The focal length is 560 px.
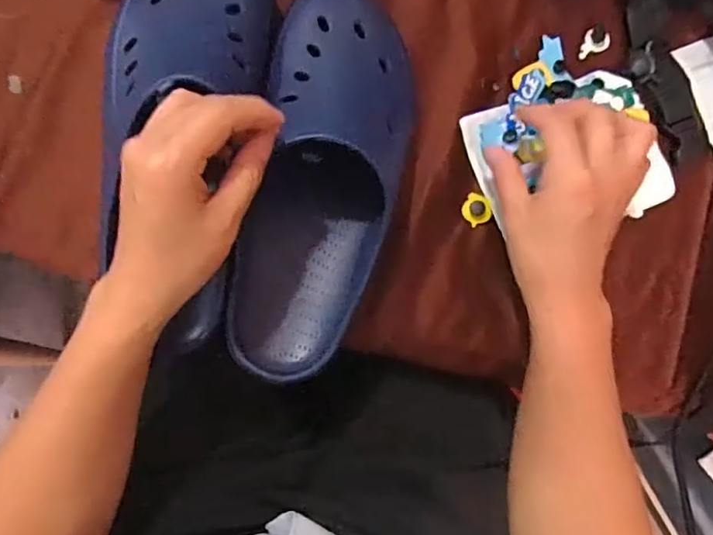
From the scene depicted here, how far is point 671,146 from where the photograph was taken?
0.49 metres

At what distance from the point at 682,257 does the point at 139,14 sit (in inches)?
17.93

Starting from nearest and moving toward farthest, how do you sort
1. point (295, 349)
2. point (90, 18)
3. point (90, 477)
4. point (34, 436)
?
point (34, 436), point (90, 477), point (295, 349), point (90, 18)

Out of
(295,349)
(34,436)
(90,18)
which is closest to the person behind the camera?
(34,436)

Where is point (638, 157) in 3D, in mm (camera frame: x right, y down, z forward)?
(182, -70, 400)

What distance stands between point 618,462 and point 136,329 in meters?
0.33

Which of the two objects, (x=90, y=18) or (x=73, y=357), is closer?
(x=73, y=357)

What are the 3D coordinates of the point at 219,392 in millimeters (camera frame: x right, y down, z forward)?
(-118, 107, 458)

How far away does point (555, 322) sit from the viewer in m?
0.39

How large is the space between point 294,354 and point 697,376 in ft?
1.06

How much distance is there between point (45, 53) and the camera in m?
0.43

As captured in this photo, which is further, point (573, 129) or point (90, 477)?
point (573, 129)

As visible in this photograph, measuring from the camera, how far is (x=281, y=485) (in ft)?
1.55

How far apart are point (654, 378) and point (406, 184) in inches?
9.80

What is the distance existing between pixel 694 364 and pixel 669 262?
8.3cm

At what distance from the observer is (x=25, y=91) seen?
41.7cm

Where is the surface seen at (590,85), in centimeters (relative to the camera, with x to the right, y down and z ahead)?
(18.4, -14.3, 48.9)

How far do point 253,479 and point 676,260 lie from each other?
0.39 metres

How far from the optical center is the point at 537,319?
402 mm

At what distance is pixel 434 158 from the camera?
1.516ft

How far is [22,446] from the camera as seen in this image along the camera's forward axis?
11.51 inches

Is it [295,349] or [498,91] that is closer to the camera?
[295,349]

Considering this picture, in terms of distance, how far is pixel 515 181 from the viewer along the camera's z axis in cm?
41.3
